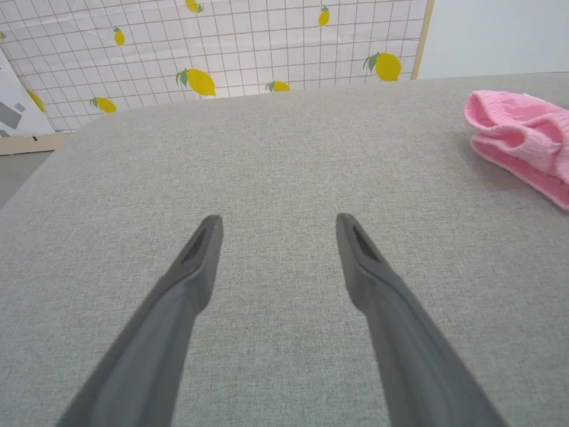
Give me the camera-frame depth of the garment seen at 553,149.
22.2 centimeters

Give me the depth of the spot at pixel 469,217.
23.9 centimeters

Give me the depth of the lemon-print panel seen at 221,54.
84.5 centimeters

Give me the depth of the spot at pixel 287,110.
38.8 centimeters

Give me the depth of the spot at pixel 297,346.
18.7 centimeters

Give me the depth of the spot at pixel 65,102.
91.2 centimeters

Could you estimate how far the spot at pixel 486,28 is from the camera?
97.4 centimeters

